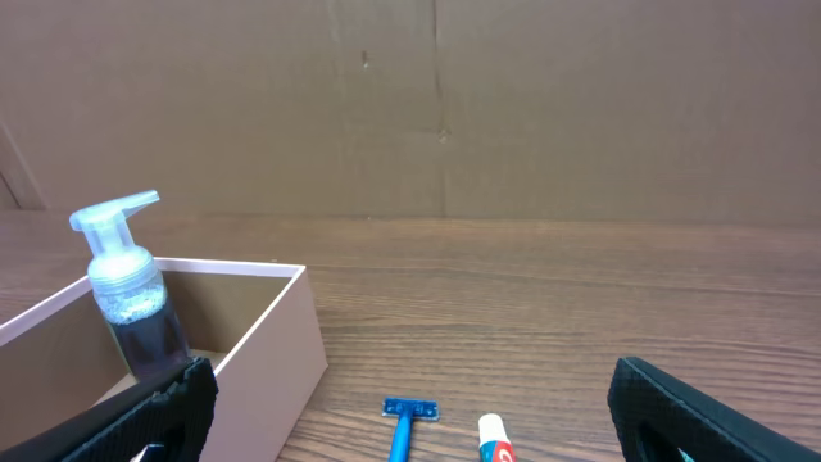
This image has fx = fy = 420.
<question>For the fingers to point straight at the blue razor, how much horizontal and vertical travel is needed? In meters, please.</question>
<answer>right: 0.000 m, down: 0.179 m</answer>
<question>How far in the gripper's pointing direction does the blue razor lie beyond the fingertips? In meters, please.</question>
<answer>0.153 m</answer>
